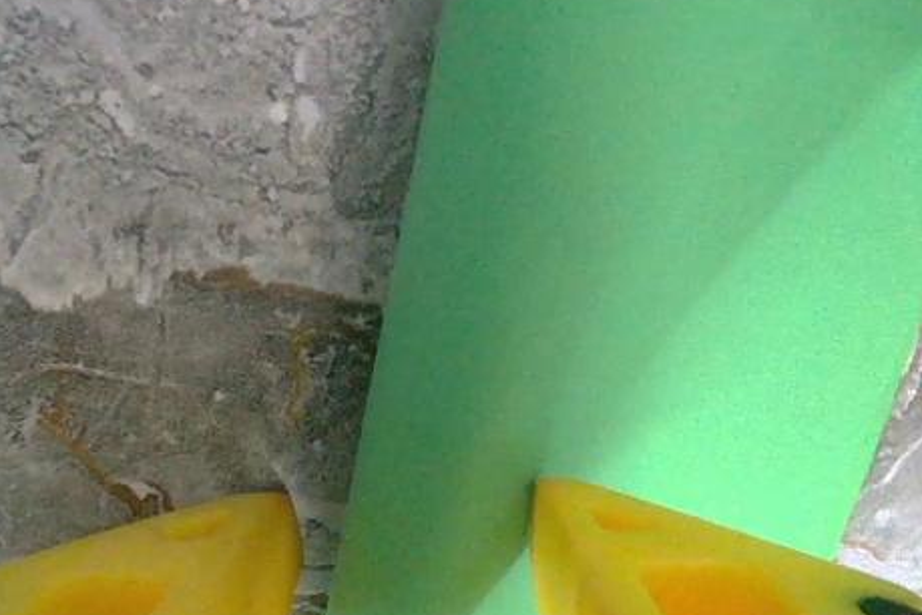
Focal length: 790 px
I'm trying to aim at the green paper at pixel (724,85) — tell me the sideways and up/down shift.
1 in right, then 2 in up.

